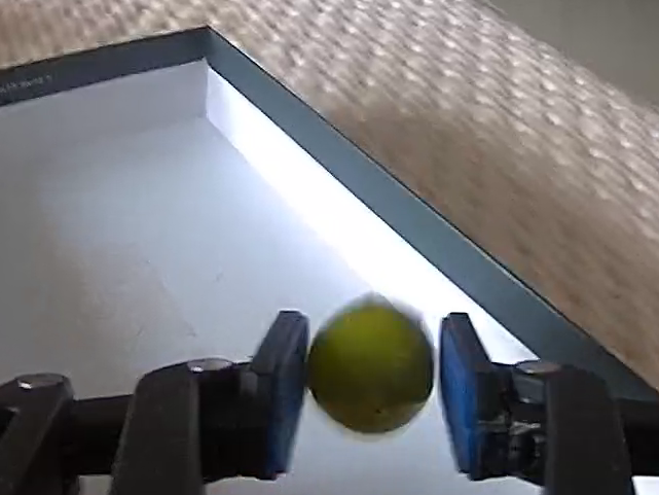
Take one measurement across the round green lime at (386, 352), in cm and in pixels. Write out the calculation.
True size ≈ 2.3 cm
Edge pixels: (325, 414), (420, 319)
Apparent size = √((420 - 325)² + (414 - 319)²) = 134 px
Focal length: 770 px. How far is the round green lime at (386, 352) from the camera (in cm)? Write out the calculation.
Distance from the camera = focal length × true size / apparent size = 770 × 2.3 / 134 = 13.2 cm
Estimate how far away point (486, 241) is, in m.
0.294
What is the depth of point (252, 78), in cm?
29.3
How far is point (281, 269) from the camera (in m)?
0.258
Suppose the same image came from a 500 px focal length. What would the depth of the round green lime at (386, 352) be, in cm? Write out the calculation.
Distance from the camera = focal length × true size / apparent size = 500 × 2.3 / 134 = 8.6 cm
